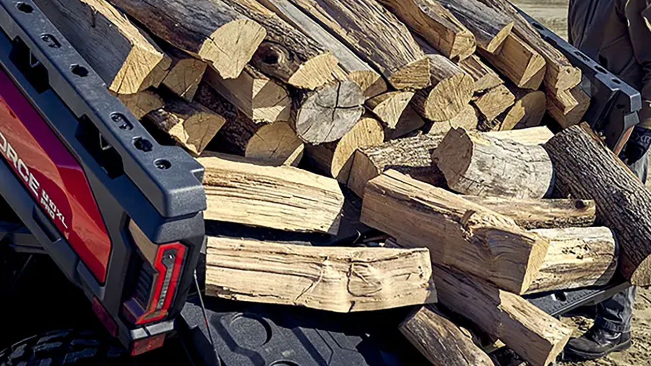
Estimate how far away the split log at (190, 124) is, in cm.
283.2
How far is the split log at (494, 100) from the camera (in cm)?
361.7
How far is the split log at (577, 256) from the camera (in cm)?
300.6
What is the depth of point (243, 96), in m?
2.844
